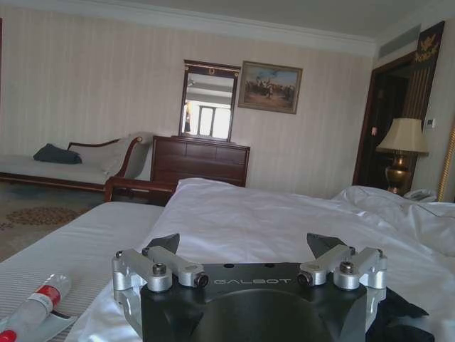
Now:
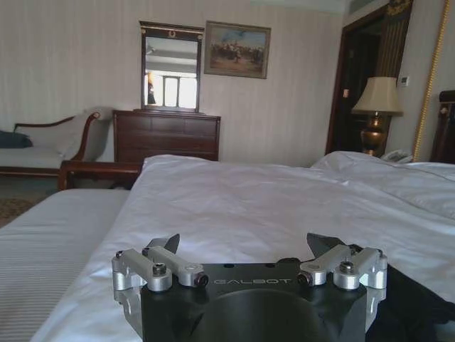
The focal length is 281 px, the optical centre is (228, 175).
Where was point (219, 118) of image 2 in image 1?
[248, 148]
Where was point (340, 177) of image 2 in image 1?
[355, 209]
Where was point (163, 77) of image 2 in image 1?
[200, 107]
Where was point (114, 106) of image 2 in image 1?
[155, 132]
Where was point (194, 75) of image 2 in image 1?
[229, 106]
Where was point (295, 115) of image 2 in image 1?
[322, 150]
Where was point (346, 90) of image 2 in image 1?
[374, 129]
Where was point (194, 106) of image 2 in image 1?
[226, 136]
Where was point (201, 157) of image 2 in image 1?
[229, 182]
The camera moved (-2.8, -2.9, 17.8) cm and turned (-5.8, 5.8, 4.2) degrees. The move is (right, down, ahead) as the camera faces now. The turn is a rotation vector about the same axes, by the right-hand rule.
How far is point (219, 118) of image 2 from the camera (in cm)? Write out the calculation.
Same point in image 1: (248, 148)
Lens distortion: small
Corrected for the turn = (248, 148) rotated by (5.8, -5.8, -4.2) degrees = (216, 119)
Disparity in x = 216 - 219 = -3 px, too small to triangulate
Depth by eye ≈ 312.4 cm
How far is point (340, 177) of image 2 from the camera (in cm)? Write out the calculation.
Same point in image 1: (355, 209)
Lens distortion: small
Corrected for the turn = (355, 209) rotated by (5.8, -5.8, -4.2) degrees = (323, 172)
Disparity in x = 323 - 340 = -17 px
Pixels from centre = 323 - 228 = 95 px
Depth = (focal length × move right - pixels from centre × move ahead) / disparity = (281 × (-2.8) - 95 × 17.8) / (-17) = (-786.8 - 1691) / (-17) = -2477.8 / (-17) = 145.8 cm
